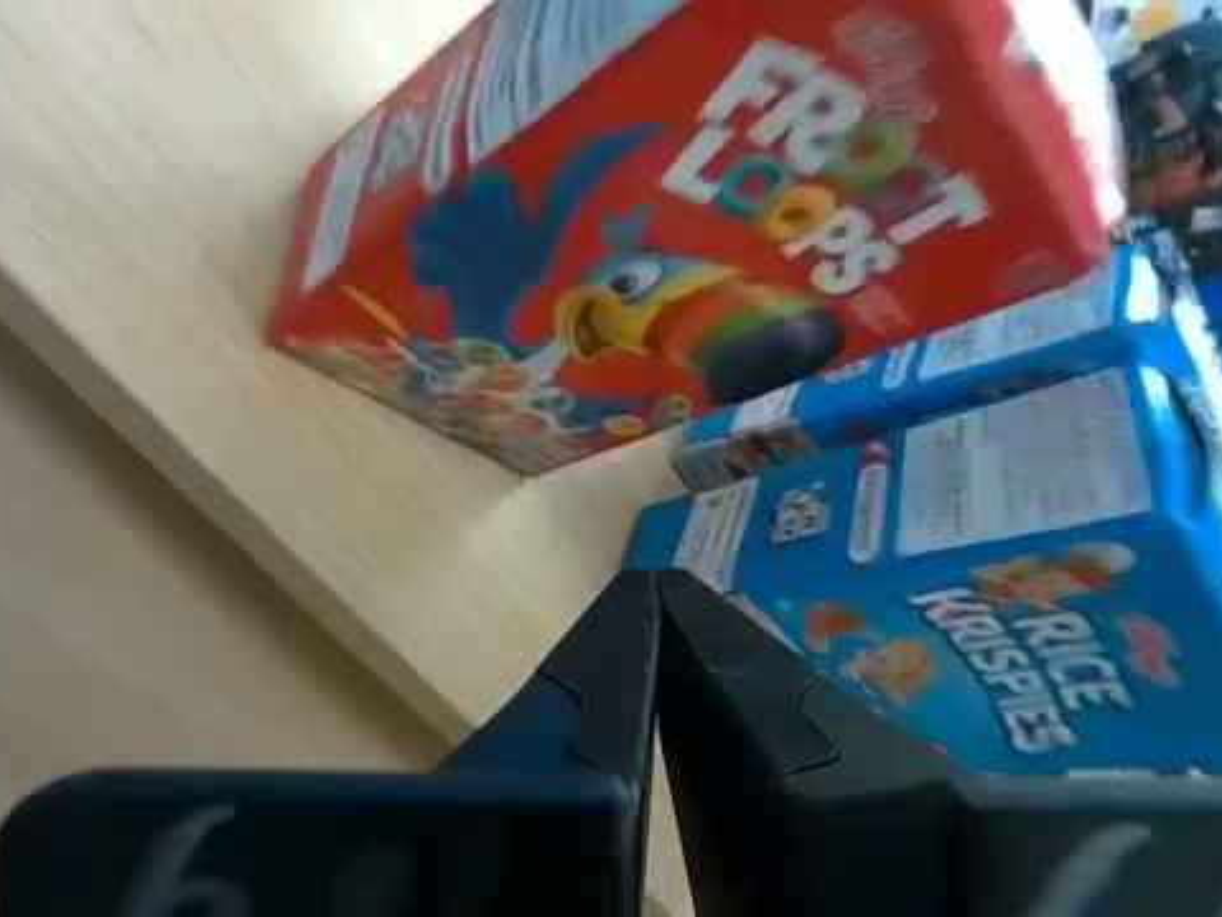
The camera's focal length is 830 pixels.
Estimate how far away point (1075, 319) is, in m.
0.19
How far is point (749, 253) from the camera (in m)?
0.13
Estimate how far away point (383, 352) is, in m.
0.16
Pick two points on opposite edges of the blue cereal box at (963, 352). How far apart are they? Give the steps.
Physical size ≈ 12.1 cm
Edge pixels: (686, 437), (1163, 292)
Size in pixels = √((1163 − 686)² + (437 − 292)²) = 499 px
